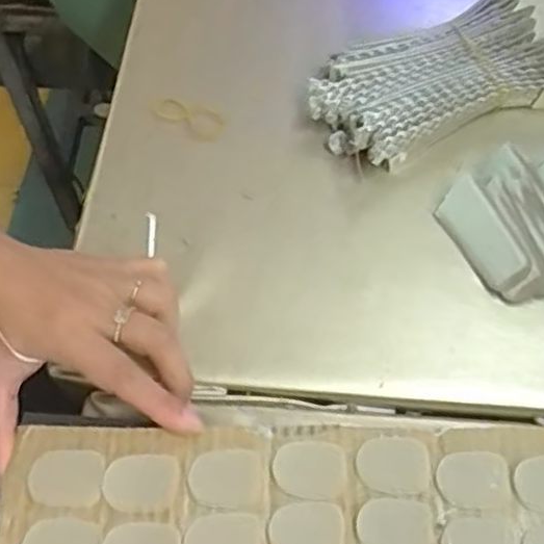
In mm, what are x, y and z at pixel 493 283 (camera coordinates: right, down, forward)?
(128, 6, 409)

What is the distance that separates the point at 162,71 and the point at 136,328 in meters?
0.215

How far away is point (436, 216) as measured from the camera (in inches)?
16.96

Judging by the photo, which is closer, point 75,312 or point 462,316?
point 75,312

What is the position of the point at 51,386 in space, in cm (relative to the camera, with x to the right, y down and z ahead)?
(-12.1, 6.2, 39.9)

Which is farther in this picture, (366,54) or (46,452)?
(366,54)

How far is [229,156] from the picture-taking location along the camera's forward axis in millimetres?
456

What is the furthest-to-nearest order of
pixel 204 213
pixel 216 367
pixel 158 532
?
1. pixel 204 213
2. pixel 216 367
3. pixel 158 532

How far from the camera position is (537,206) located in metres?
0.410

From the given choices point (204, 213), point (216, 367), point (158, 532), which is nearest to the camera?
point (158, 532)

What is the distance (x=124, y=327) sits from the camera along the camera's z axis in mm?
358

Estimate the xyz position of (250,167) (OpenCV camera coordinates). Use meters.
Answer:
(-0.014, -0.066, 0.450)

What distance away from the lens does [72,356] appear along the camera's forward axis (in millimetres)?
350

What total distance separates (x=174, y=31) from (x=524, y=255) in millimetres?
305

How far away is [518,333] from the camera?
0.403 meters

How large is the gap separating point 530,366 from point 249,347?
0.157 metres

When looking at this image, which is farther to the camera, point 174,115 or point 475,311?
point 174,115

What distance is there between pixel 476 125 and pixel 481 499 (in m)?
0.241

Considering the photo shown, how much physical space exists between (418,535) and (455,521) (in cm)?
1.8

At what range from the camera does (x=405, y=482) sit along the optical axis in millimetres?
341

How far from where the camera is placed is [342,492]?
0.340 m

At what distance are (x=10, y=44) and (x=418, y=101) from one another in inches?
25.14

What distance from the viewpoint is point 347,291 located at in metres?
0.412
